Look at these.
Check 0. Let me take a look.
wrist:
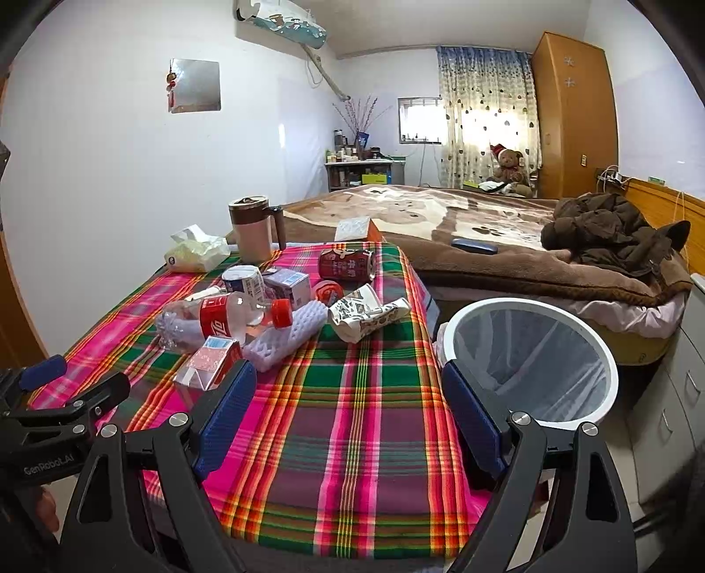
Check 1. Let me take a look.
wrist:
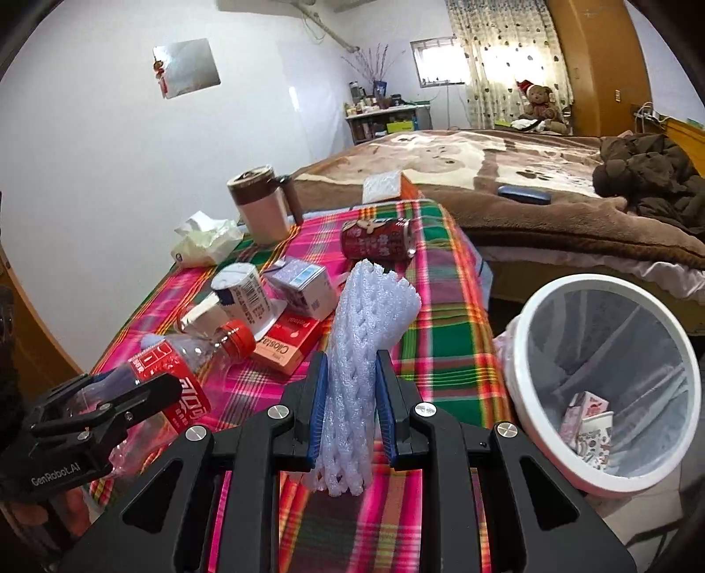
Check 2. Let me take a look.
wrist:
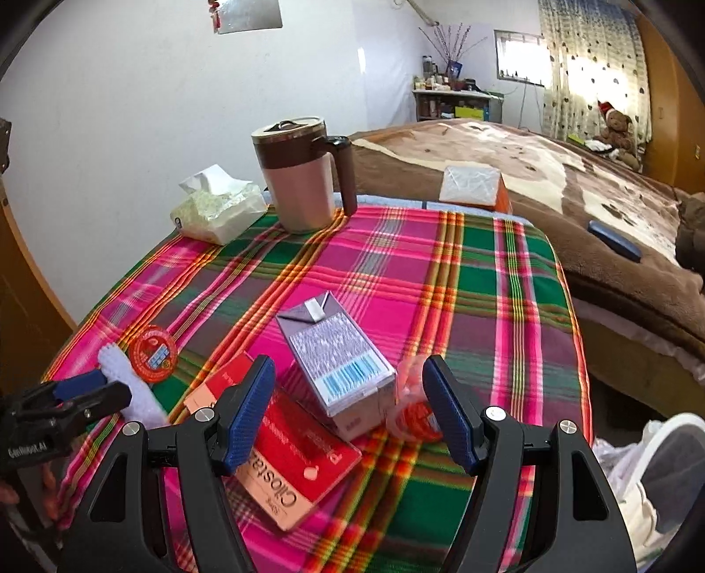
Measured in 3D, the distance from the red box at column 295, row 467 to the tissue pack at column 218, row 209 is 12.3 in.
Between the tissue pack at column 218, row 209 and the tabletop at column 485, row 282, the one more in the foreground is the tabletop.
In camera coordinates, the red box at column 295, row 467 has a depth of 4.7 in.
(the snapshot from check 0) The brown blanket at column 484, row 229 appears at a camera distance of 36.7 in.
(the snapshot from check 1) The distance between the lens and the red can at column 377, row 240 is 12.4 in.
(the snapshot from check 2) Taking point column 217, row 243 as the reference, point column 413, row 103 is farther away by 61.7 in.
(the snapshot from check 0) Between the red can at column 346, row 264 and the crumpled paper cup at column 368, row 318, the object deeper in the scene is the red can.
